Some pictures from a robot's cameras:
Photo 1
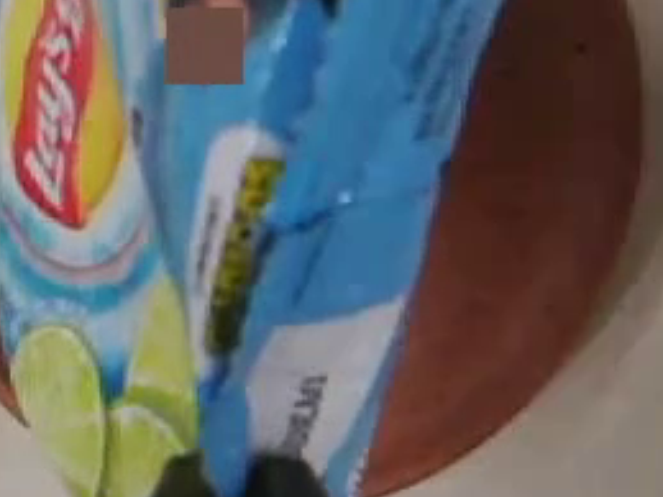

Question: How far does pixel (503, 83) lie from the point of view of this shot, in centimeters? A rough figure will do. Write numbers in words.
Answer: Twenty-two centimetres.

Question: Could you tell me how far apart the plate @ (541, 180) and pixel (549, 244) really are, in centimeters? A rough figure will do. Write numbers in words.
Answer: One centimetre.

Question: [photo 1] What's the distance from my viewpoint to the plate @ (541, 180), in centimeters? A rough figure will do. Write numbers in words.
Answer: Twenty-two centimetres.

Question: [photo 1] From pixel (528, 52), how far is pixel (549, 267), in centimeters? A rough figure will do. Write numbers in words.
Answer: Four centimetres.

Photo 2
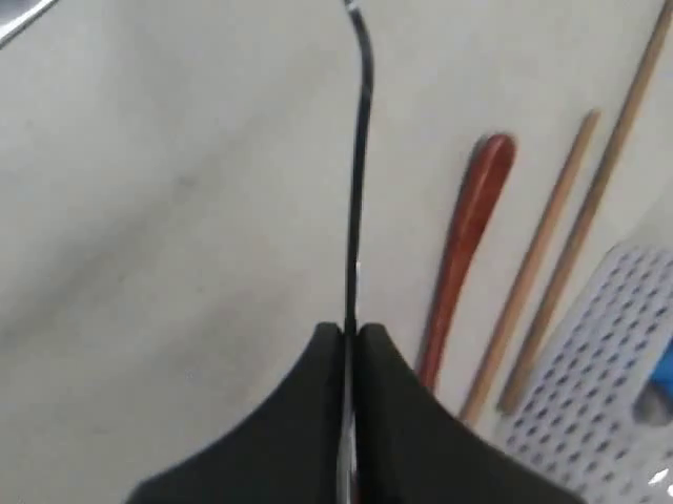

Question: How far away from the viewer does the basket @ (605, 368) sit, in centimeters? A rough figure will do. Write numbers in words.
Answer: Twenty-six centimetres.

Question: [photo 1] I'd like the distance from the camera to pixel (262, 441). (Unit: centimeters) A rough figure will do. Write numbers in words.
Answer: Twelve centimetres.

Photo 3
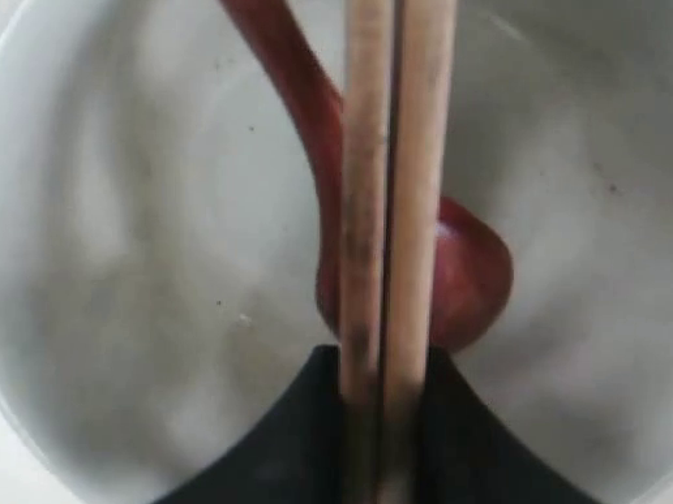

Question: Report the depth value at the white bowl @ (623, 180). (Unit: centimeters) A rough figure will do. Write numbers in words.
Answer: Thirteen centimetres.

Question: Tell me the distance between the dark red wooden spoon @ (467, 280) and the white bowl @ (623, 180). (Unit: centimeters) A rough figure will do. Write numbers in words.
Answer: Four centimetres.

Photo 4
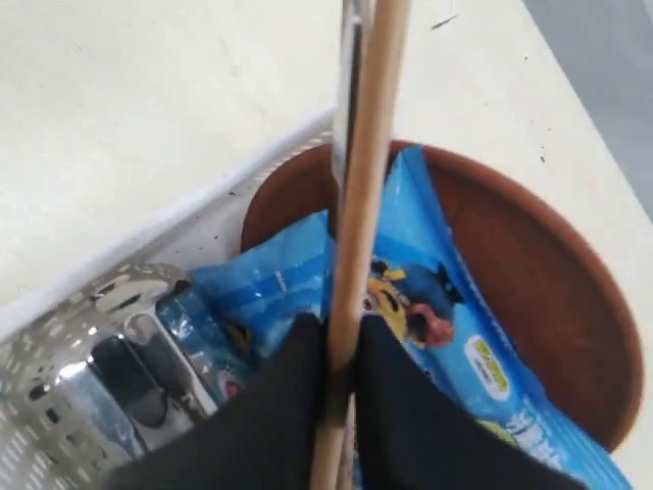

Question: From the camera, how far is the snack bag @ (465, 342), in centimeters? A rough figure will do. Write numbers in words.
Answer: Fourteen centimetres.

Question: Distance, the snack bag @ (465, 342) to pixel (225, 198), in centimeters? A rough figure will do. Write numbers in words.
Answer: Thirteen centimetres.

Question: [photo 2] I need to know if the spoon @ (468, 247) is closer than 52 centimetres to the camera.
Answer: Yes.

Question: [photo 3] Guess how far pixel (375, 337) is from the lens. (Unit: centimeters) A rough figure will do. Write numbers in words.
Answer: Nine centimetres.

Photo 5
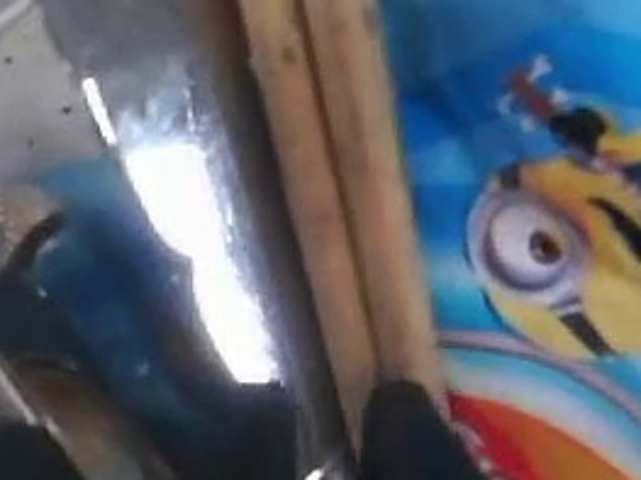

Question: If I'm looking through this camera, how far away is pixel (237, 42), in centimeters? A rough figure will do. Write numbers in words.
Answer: Ten centimetres.

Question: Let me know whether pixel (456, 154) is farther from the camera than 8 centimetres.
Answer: Yes.

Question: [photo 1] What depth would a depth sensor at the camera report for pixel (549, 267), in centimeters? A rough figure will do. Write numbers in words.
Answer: Twenty-two centimetres.

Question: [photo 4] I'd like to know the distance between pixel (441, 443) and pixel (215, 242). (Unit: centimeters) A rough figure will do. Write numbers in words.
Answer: Seventeen centimetres.

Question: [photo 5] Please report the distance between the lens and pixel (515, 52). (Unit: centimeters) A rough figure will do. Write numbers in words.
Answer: Eleven centimetres.

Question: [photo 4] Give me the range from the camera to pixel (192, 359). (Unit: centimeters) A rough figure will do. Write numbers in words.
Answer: Sixteen centimetres.

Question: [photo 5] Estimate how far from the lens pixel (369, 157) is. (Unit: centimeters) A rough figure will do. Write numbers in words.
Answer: Ten centimetres.

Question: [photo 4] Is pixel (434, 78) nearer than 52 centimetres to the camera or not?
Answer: Yes.

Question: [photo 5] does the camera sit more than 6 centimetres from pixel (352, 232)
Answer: Yes.

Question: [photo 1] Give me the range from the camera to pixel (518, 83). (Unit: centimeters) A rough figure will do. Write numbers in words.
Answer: Twenty-two centimetres.

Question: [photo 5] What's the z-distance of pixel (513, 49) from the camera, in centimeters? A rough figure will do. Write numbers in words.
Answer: Eleven centimetres.

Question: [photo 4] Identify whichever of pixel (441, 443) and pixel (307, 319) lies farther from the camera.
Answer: Pixel (307, 319).

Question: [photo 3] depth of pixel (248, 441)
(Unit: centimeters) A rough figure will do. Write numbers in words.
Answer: Eight centimetres.

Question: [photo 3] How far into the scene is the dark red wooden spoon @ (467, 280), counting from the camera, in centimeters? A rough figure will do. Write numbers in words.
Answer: Thirteen centimetres.

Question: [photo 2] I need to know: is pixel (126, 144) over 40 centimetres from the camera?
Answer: No.

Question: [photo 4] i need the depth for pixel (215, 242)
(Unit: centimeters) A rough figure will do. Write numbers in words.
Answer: Twenty-three centimetres.

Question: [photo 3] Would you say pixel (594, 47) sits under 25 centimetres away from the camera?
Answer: Yes.

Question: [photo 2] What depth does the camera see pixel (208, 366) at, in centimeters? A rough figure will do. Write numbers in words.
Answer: Seventeen centimetres.

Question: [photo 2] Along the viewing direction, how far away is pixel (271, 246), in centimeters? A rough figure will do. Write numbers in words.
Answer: Eighteen centimetres.

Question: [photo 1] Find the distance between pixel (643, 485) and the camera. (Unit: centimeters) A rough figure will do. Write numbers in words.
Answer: Twenty-four centimetres.

